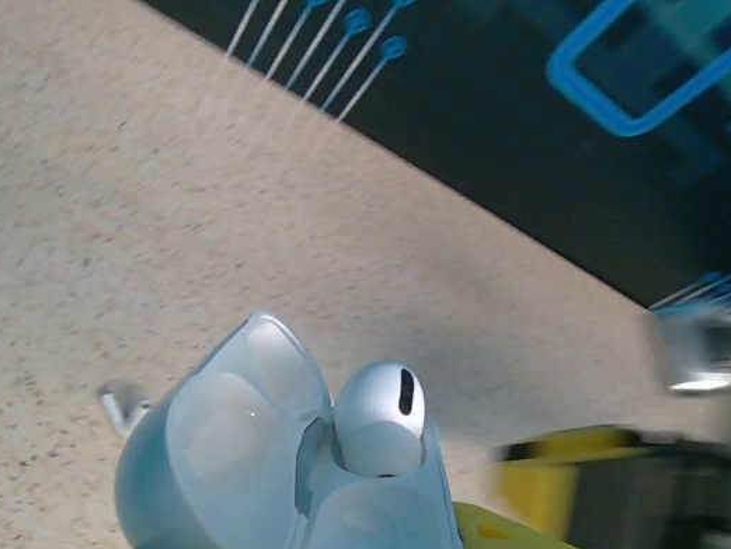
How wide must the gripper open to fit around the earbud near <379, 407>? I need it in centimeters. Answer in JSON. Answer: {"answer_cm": 1.4}
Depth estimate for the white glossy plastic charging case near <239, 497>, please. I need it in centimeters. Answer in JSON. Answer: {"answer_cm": 6.1}
